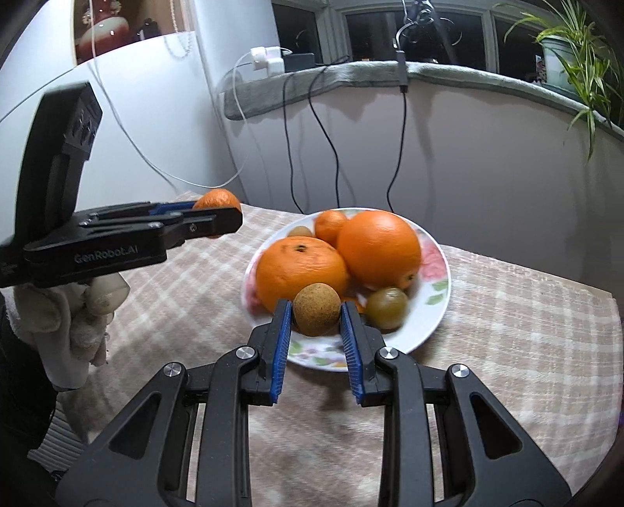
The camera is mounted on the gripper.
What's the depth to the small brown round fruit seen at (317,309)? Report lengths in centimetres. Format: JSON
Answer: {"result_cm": 11.4}
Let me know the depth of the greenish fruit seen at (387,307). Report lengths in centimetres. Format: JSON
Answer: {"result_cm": 15.9}
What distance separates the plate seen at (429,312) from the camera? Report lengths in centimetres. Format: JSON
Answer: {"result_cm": 15.9}
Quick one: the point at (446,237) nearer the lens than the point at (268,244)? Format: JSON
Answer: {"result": false}
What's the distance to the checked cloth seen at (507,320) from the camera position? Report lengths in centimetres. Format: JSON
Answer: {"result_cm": 15.7}
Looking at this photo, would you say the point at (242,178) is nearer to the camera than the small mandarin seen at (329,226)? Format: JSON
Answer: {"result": false}
